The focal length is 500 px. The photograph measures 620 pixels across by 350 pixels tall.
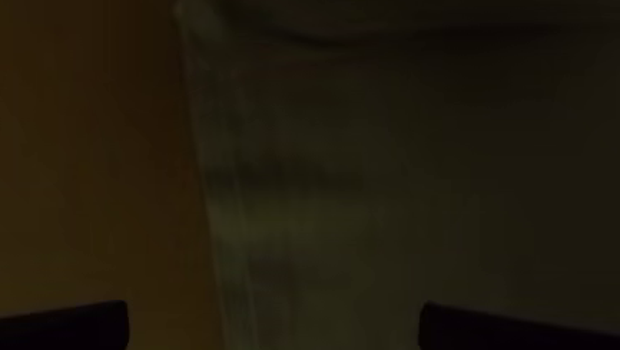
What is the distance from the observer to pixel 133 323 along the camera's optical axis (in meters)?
0.182

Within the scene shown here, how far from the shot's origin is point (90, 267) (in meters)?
0.181

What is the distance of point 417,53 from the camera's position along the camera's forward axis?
0.211 m

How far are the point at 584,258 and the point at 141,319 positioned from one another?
20.9 centimetres

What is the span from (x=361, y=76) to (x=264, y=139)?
0.161 ft

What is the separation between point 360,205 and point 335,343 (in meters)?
0.057

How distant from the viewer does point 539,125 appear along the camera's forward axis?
8.69 inches

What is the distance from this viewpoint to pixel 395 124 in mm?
206

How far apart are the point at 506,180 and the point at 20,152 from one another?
212 mm

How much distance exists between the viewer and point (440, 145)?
20.9cm

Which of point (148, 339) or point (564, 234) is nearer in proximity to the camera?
point (148, 339)

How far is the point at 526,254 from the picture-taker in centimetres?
21.3

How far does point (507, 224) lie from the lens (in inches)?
8.38

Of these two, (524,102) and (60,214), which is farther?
(524,102)

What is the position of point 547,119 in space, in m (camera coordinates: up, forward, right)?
(0.027, 0.222, 0.116)

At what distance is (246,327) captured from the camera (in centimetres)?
18.9

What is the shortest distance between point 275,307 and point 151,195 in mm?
66

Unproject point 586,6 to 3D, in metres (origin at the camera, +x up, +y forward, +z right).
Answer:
(0.094, 0.234, 0.155)

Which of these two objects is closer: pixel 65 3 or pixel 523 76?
pixel 65 3

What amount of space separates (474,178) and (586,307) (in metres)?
0.095

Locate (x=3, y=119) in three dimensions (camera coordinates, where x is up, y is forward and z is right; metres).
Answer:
(0.024, 0.180, -0.128)
